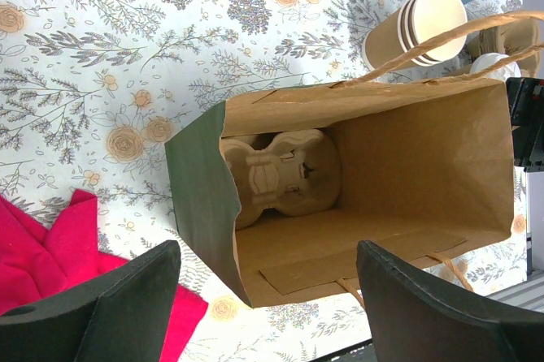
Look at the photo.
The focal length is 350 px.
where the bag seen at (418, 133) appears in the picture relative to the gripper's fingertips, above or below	above
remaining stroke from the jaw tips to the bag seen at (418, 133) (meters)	0.168
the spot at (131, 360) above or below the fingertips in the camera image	below
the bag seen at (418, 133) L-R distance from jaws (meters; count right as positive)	0.132
